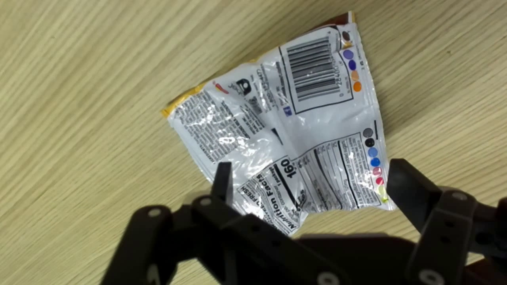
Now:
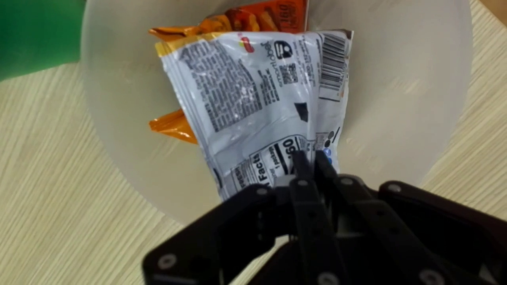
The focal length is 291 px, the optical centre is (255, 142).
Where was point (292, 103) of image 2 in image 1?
moved
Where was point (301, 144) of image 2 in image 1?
moved
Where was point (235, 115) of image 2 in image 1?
moved
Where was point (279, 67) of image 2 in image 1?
moved
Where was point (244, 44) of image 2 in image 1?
moved
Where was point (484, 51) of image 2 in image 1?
out of view
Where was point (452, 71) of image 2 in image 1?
out of view
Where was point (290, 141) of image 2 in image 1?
moved
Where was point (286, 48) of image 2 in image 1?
moved
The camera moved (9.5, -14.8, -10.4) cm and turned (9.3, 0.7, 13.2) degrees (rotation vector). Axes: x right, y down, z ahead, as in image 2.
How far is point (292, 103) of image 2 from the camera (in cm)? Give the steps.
Same point in image 1: it moved, so can't triangulate
Depth: about 15.5 cm
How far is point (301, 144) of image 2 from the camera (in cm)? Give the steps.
Same point in image 1: it moved, so can't triangulate
Depth: about 15.7 cm
